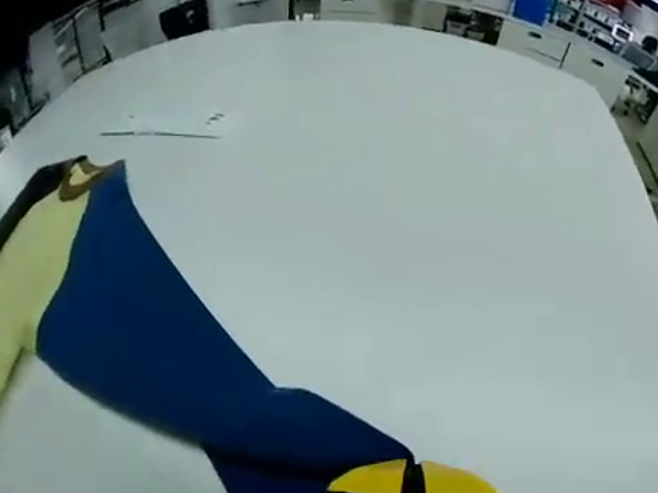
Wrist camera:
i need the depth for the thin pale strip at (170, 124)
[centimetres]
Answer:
35.3
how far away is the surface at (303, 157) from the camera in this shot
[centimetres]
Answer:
26.2
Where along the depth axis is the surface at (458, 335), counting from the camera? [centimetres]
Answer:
15.1
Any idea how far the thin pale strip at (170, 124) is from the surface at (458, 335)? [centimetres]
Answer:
39.6
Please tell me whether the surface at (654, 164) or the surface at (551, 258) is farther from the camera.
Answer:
surface at (654, 164)
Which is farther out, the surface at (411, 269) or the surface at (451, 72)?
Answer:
surface at (451, 72)
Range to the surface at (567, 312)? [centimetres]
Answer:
15.2
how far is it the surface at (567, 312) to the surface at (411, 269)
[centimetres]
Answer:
10.1
